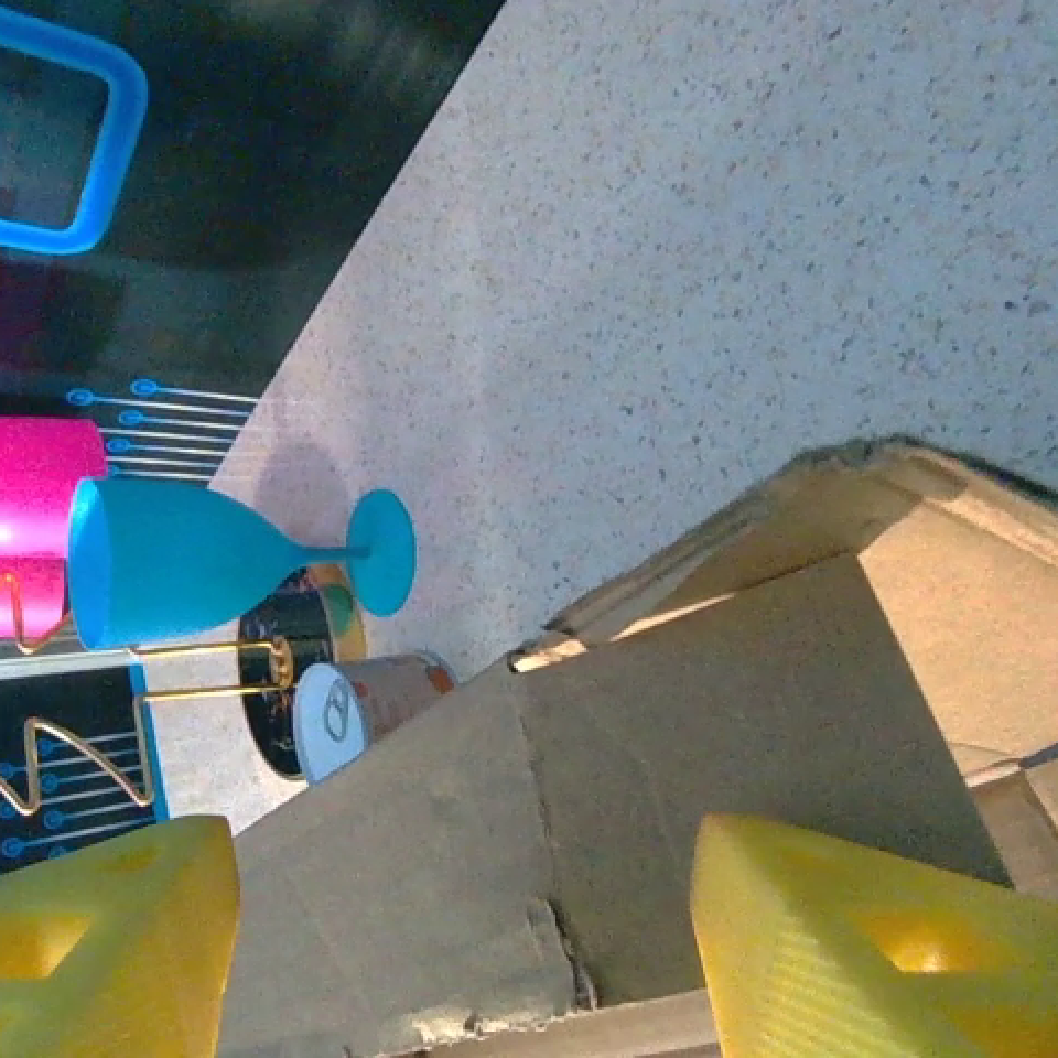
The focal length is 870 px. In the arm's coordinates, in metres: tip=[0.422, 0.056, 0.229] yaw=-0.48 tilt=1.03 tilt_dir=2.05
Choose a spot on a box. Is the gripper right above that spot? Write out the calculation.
Box: at (519, 920)
Spot straight below the gripper: (580, 830)
Gap right in the image ≈ -0.007 m
Gap up in the image ≈ -0.013 m
Image right, in the arm's axes = (cos(yaw), sin(yaw)) = (cos(-0.48), sin(-0.48)) = (0.887, -0.462)
Image up, in the arm's axes = (-sin(yaw), cos(yaw)) = (0.462, 0.887)
Move = gap right × image right + gap up × image up = -0.007 × (0.887, -0.462) + (-0.013) × (0.462, 0.887) = (-0.012, -0.008) m
Goal = tip + move = (0.422, 0.056) + (-0.012, -0.008) = (0.410, 0.048) m
Length of the move = √((-0.012)² + (-0.008)²) = 0.014 m
Lined up (within 0.02 m)? 0.014 < 0.02, so yes
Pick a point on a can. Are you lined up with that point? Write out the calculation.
Can: at (351, 704)
Spot straight below the gripper: (580, 830)
Gap right in the image ≈ -0.296 m
Gap up in the image ≈ -0.028 m (measured in the arm's xy plane; from this camera angle, the point appears above the landing spot)
Image right, in the arm's axes = (cos(yaw), sin(yaw)) = (cos(-0.48), sin(-0.48)) = (0.887, -0.462)
Image up, in the arm's axes = (-sin(yaw), cos(yaw)) = (0.462, 0.887)
Move = gap right × image right + gap up × image up = -0.296 × (0.887, -0.462) + (-0.028) × (0.462, 0.887) = (-0.275, 0.112) m
Goal = tip + move = (0.422, 0.056) + (-0.275, 0.112) = (0.147, 0.168) m
Length of the move = √((-0.275)² + 0.112²) = 0.297 m
Lined up (within 0.02 m)? 0.297 ≥ 0.02, so no
